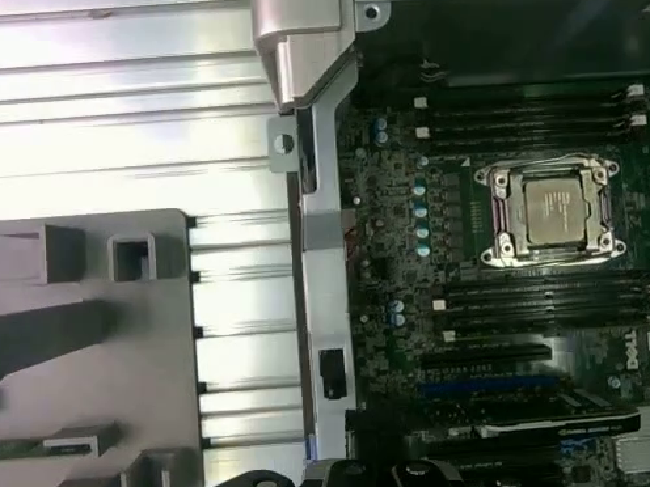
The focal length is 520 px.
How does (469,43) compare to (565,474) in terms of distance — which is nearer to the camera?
(469,43)

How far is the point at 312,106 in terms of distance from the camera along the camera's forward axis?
224mm

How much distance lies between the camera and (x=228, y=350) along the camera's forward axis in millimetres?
375

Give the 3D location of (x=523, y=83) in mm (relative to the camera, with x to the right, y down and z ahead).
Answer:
(139, -112, 356)

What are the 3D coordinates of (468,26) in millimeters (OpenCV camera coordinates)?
(73, -111, 261)

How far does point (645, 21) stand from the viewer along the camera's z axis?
0.875 feet

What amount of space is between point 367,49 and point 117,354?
26.5 cm

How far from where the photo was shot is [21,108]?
38.2 cm

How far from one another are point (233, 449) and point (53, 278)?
0.559ft

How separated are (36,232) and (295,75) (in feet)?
0.729

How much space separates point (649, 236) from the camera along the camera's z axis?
35.4cm

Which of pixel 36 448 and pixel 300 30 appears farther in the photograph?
pixel 36 448

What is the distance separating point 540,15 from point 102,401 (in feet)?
1.195

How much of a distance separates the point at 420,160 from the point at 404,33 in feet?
0.344

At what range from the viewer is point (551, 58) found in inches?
12.42

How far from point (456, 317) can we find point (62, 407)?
0.281 meters

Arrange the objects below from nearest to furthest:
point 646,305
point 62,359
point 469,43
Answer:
point 469,43 < point 646,305 < point 62,359

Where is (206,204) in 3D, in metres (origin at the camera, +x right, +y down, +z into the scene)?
(-0.085, -0.028, 0.378)

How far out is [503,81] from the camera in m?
0.355

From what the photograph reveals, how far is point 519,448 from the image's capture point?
0.349 m

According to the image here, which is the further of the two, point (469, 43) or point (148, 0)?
point (148, 0)

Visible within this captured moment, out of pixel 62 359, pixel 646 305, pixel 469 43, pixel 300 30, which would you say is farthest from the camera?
pixel 62 359

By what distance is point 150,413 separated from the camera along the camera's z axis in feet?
1.210
